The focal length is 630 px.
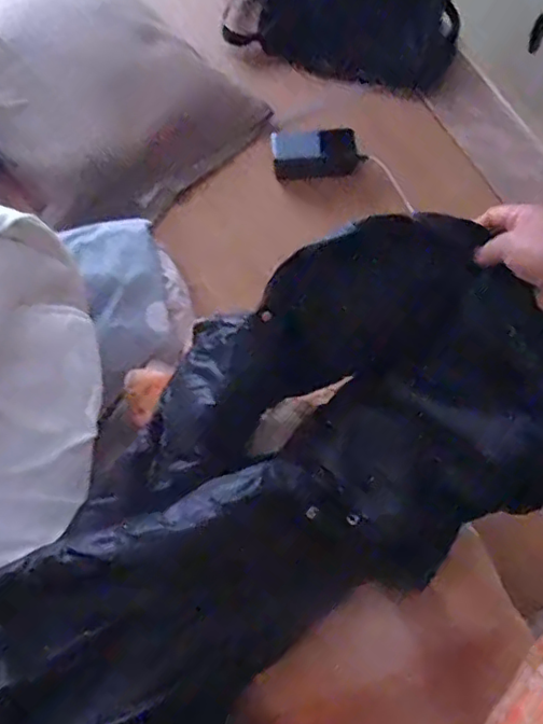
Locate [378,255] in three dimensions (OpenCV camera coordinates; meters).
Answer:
(0.092, -0.091, 0.537)

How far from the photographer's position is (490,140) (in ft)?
3.308

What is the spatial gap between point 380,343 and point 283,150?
519 mm

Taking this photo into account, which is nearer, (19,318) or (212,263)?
(19,318)

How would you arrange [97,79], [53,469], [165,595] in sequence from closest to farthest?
1. [165,595]
2. [53,469]
3. [97,79]

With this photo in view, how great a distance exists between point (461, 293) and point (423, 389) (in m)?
0.092

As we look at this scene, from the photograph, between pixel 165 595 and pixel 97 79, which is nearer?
pixel 165 595

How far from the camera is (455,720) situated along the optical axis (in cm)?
57.3

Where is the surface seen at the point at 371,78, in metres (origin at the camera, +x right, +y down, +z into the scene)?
(0.166, -0.469, 1.044)

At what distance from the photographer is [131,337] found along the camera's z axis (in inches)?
34.71

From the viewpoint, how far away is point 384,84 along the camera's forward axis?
3.420 feet

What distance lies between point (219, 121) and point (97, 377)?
52.2 centimetres

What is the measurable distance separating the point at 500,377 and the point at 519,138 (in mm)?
637

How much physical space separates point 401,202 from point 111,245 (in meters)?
0.443

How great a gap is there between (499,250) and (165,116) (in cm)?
70.8

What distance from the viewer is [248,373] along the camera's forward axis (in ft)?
1.973

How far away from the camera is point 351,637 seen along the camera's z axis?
1.927 feet

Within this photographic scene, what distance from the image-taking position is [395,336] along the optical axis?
0.555 meters

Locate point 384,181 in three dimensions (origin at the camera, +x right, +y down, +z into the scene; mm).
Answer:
(176, -280, 976)

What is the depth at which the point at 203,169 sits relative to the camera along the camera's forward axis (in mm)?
1034

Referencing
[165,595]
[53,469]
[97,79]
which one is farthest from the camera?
[97,79]

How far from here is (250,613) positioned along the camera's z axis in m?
0.581

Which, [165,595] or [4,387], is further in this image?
[4,387]
